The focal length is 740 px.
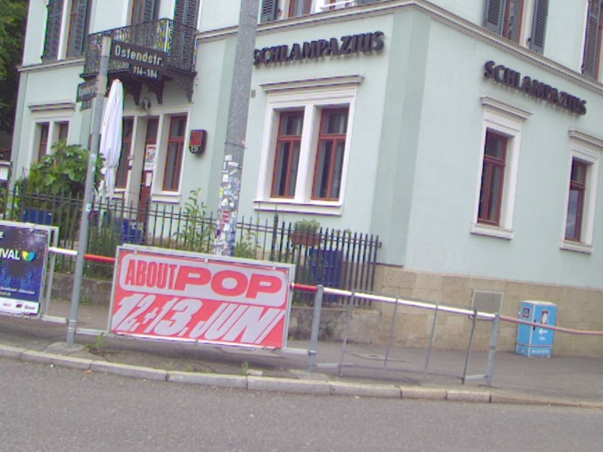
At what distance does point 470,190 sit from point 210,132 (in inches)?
226

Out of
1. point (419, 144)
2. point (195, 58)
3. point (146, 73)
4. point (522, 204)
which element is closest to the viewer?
point (146, 73)

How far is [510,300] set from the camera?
14.4 meters

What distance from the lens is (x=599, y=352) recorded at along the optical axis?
54.8ft

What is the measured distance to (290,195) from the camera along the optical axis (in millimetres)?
14689

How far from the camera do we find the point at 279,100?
14.7 m

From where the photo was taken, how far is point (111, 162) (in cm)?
1417

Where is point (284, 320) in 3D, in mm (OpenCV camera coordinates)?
(-180, 1010, 8202)

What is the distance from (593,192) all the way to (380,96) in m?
6.45

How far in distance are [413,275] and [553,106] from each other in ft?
17.2

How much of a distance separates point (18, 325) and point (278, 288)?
303 cm

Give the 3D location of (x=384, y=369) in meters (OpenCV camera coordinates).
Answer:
(1.00, 1.63, 8.67)

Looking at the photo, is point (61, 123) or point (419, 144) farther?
point (61, 123)

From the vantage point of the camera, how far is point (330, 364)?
933cm

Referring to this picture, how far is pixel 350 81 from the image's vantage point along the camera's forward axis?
43.5ft

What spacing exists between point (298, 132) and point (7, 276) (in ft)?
25.4

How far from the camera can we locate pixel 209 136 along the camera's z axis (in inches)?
630

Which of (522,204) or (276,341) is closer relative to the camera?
(276,341)

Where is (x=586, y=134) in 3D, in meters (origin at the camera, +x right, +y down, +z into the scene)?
(6.18, -1.91, 15.69)

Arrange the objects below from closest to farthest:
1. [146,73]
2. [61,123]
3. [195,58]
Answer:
[146,73]
[195,58]
[61,123]

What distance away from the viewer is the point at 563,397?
9647mm

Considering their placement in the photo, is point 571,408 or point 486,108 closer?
point 571,408

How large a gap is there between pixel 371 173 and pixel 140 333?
19.6 feet
